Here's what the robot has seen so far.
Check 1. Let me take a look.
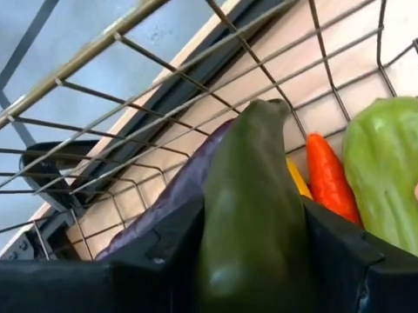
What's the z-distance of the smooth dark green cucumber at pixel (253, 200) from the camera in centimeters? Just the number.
7.3
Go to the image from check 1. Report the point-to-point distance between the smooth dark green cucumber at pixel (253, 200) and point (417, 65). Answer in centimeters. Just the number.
15.2
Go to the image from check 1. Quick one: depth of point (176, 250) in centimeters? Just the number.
6.7
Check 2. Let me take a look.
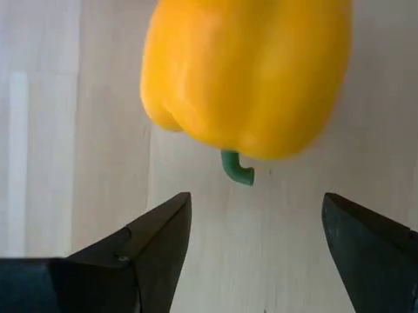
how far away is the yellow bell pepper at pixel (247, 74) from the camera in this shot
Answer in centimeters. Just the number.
7.5
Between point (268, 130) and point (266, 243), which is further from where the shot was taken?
point (266, 243)
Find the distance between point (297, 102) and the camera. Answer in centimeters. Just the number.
7.8
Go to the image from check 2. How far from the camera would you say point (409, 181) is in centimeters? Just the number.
13.6
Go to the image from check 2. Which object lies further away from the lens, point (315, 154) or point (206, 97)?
point (315, 154)
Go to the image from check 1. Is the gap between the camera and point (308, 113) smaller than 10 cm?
no
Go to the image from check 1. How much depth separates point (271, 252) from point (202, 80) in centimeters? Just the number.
13.3
